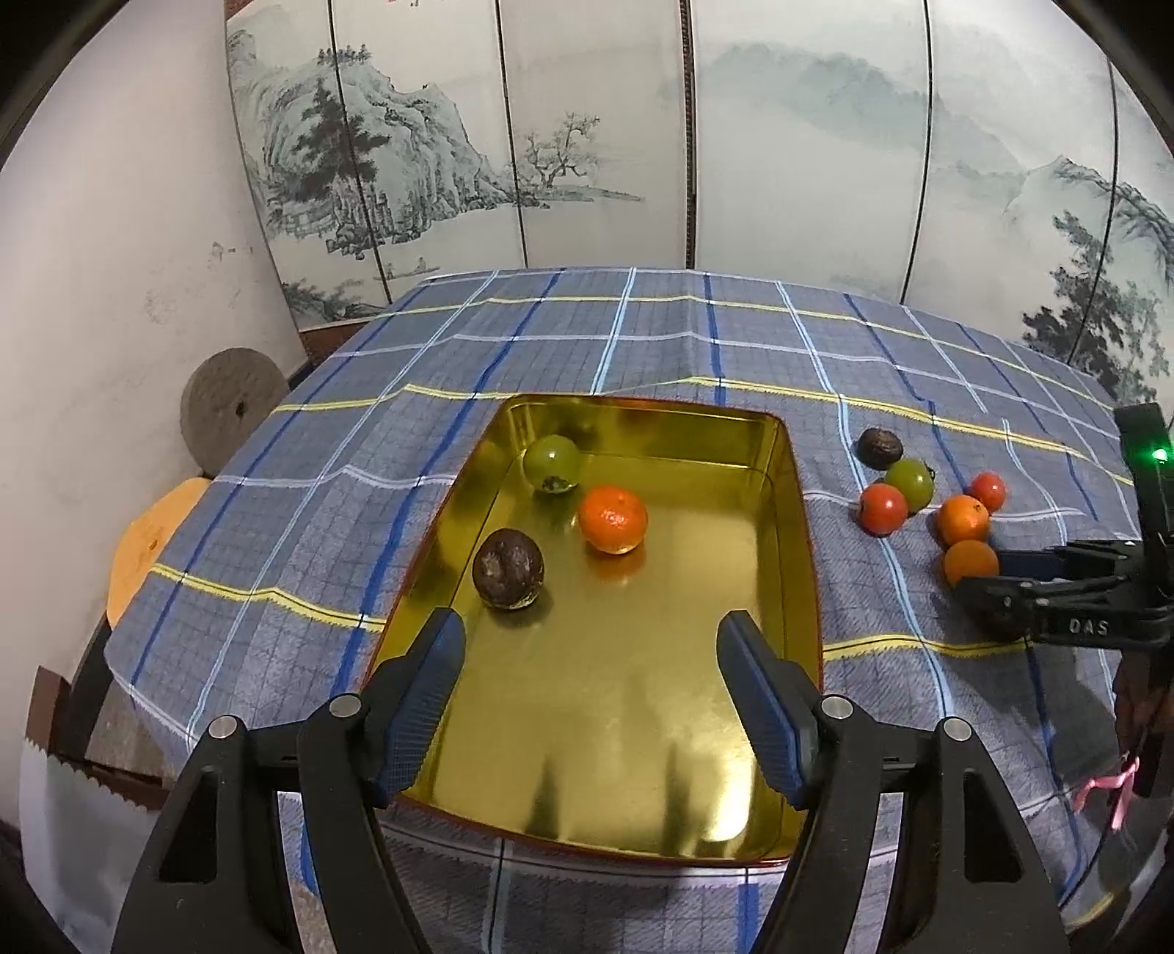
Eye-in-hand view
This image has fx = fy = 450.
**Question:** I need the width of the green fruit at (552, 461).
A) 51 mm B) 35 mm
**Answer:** B

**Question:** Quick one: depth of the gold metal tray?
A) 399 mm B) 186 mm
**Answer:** B

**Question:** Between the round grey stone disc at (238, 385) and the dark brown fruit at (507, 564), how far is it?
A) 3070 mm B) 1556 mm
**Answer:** B

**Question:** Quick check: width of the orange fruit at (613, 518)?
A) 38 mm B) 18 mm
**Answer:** A

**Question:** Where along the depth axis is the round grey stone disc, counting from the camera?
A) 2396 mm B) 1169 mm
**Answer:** B

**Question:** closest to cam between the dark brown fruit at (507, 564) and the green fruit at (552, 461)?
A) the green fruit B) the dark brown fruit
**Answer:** B

